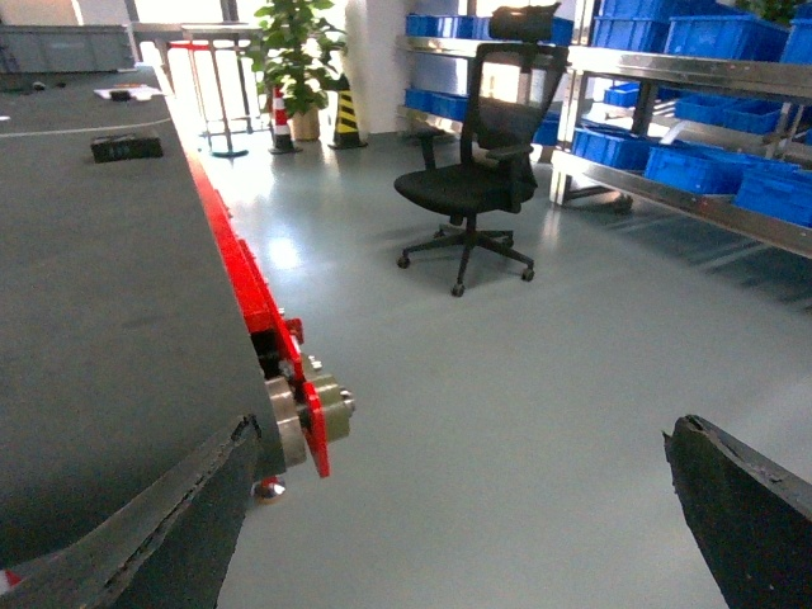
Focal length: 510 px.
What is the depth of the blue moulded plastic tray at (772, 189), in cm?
213.5
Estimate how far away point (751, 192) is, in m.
2.17
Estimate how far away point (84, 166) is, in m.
1.08
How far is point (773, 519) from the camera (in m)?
0.07
